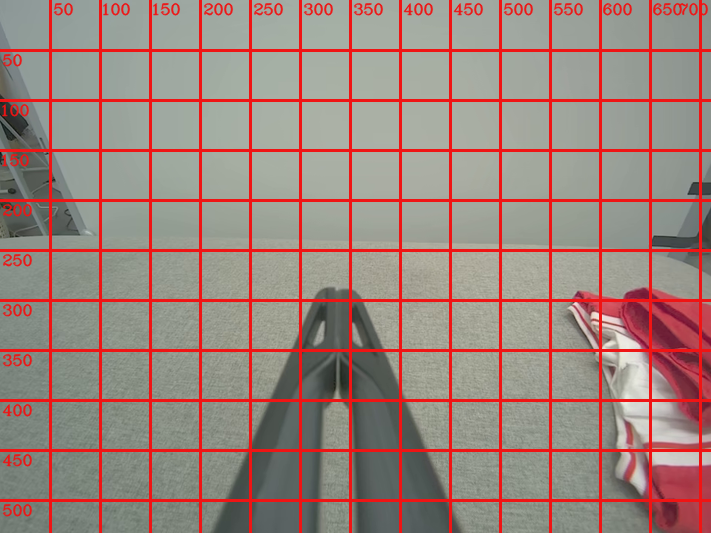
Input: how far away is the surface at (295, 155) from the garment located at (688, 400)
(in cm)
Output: 58.4
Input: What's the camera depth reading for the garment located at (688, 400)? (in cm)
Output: 23.0
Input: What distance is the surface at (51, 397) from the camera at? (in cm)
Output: 25.1
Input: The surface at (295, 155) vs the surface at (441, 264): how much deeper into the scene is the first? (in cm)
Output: 21.6
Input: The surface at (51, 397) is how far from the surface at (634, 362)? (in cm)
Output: 41.9
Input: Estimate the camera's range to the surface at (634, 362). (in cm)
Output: 26.0
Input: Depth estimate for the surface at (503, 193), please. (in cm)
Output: 62.7
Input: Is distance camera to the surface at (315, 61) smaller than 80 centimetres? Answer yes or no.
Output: Yes
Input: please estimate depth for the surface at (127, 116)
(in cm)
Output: 64.2
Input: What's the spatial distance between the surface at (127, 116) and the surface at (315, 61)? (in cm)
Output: 37.7
